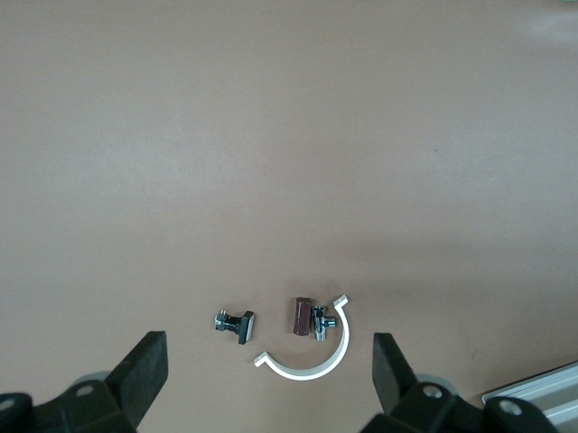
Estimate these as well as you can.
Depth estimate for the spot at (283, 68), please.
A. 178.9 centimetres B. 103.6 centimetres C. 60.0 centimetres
C. 60.0 centimetres
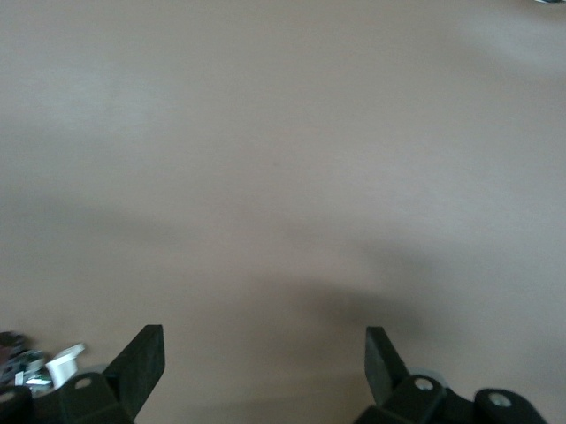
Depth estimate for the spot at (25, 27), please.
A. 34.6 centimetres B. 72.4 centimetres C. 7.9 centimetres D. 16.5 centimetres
A. 34.6 centimetres
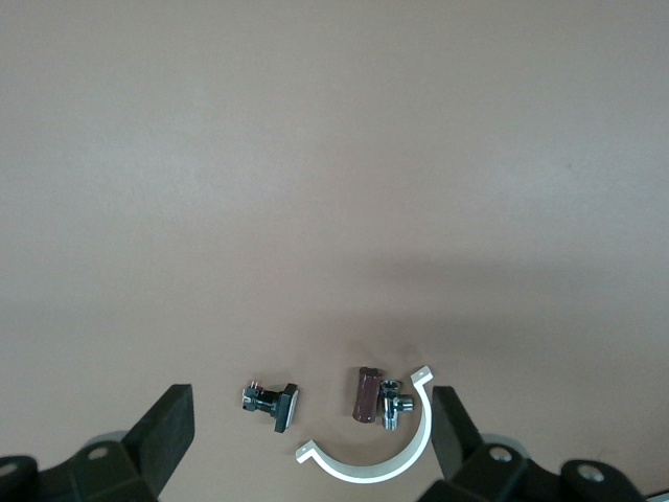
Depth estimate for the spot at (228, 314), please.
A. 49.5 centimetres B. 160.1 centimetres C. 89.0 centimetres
A. 49.5 centimetres
